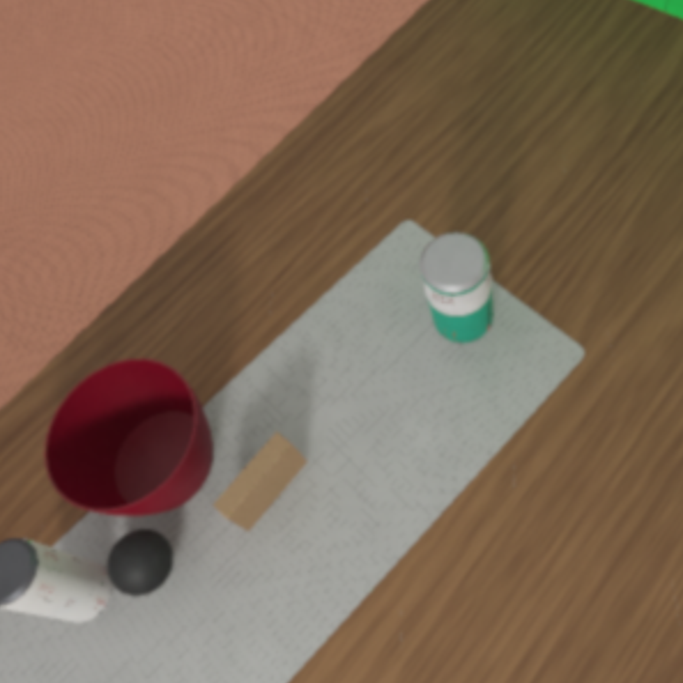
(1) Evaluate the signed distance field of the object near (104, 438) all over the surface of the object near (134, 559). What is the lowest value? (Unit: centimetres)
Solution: 1.2 centimeters.
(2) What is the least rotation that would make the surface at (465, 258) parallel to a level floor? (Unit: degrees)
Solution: 0°.
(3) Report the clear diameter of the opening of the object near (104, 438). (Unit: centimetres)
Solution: 14.3 centimeters.
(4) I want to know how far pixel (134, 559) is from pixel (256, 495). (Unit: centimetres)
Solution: 11.9 centimeters.
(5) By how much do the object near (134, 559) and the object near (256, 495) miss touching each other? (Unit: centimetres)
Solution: 5.7 centimeters.
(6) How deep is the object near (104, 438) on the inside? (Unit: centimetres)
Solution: 9.5 centimeters.
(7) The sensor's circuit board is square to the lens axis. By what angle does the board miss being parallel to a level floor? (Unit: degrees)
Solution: 28°.
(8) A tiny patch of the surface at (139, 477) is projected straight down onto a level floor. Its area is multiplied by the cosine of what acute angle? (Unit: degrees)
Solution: 0°.
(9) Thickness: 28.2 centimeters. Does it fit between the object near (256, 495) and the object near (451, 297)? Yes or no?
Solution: No.
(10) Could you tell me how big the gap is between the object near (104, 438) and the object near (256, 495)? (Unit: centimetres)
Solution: 3.4 centimeters.
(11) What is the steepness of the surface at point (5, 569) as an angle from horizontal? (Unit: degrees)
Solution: 0°.
